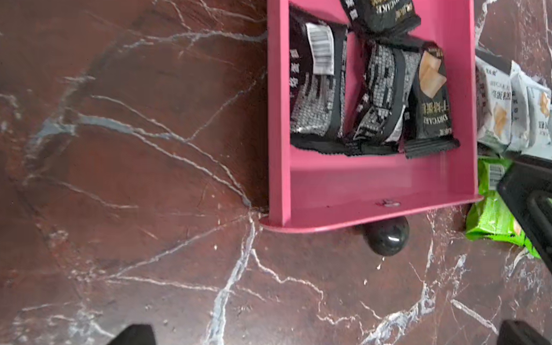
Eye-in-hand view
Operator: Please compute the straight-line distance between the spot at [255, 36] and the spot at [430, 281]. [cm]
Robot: About 22.4 cm apart.
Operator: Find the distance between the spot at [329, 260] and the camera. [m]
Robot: Its depth is about 0.241 m.
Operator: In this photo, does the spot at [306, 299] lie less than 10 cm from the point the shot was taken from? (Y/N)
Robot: N
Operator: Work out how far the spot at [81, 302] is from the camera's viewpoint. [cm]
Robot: Depth: 17.6 cm.
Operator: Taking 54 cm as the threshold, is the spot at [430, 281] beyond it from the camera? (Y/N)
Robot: N
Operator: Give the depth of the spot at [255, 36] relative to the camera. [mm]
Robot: The depth is 214 mm.
